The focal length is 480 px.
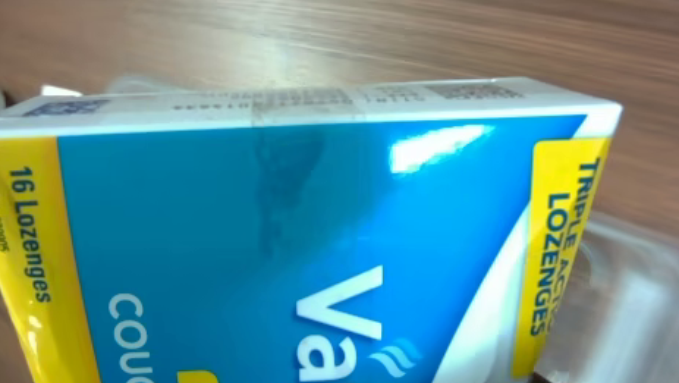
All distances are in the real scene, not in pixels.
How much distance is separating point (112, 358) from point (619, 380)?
302 millimetres

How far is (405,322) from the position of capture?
66 mm

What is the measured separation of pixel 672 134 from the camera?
0.27 meters

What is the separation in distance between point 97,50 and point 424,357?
0.44 metres

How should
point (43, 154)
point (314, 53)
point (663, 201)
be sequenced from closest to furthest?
point (43, 154)
point (663, 201)
point (314, 53)

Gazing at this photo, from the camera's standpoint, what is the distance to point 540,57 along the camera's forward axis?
0.968 ft

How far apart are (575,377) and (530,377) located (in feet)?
0.83

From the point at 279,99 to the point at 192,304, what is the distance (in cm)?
2.9

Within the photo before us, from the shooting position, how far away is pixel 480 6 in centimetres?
30.7

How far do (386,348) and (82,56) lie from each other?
0.45 m

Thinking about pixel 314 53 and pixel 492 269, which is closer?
pixel 492 269

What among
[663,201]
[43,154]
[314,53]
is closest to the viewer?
[43,154]

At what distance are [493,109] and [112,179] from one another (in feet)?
0.15

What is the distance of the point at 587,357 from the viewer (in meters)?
0.28

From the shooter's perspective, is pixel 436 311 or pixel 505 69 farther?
pixel 505 69

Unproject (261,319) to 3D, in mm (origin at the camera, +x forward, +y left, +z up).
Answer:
(62, 10, -17)

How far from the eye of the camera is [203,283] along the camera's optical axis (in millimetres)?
60

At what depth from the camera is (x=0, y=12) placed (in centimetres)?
45.5

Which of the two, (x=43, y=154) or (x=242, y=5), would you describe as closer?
(x=43, y=154)

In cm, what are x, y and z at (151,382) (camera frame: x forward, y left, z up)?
(6.3, 2.6, -2.6)

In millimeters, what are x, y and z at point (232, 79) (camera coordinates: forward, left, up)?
(365, 83, 86)

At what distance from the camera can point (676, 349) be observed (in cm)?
27.2

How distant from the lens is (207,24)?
374 mm
